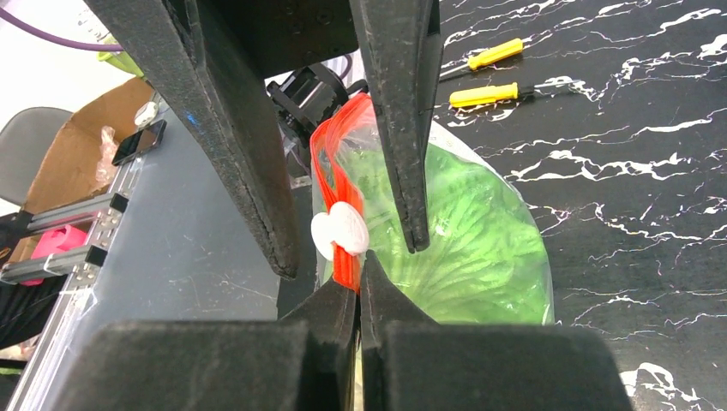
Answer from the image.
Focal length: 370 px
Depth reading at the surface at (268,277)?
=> That's 47.2 cm.
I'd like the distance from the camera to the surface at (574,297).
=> That's 32.2 cm.
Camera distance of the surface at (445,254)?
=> I'd say 16.7 cm.
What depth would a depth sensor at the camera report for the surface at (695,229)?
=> It's roughly 31.0 cm from the lens.
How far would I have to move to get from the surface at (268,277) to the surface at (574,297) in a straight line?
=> Just about 34.0 cm.
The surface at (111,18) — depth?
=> Estimated at 8.0 cm.
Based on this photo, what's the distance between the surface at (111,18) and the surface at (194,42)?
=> 1.7 cm or so.
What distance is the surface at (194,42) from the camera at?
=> Close to 8.5 cm.
